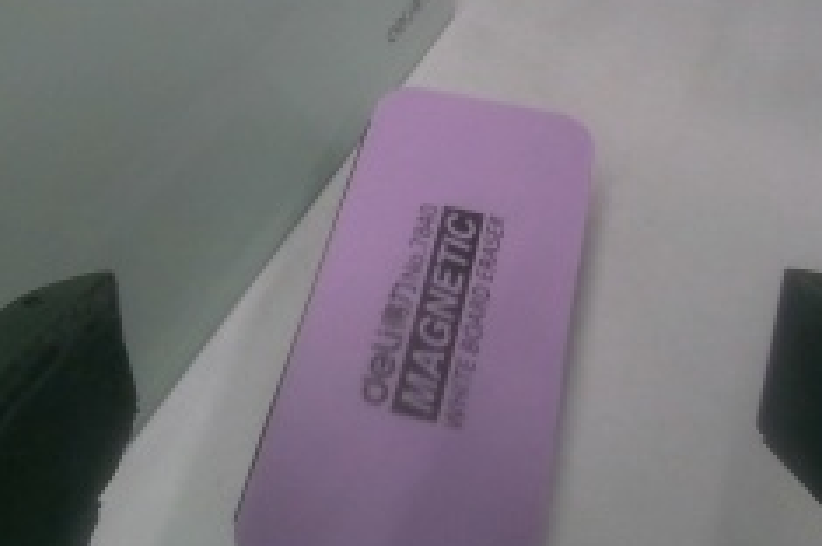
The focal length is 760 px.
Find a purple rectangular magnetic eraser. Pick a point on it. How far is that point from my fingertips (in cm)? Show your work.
Where the fingertips would meet: pixel (435, 309), depth ~ 11.4 cm
Purple rectangular magnetic eraser: pixel (393, 509), depth ~ 13.0 cm
Ahead = object depth - fingertip depth = 13.0 - 11.4 = 1.6 cm
Right of the fingertips ~ -0.6 cm
Down from the fingertips ~ 3.5 cm
Straight-line distance = sqrt(ahead**2 + right**2 + down**2) = sqrt(1.6**2 + (-0.6)**2 + 3.5**2) = 3.9 cm
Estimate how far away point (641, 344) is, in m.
0.18
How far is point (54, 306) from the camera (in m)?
0.08
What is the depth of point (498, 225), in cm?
16.0
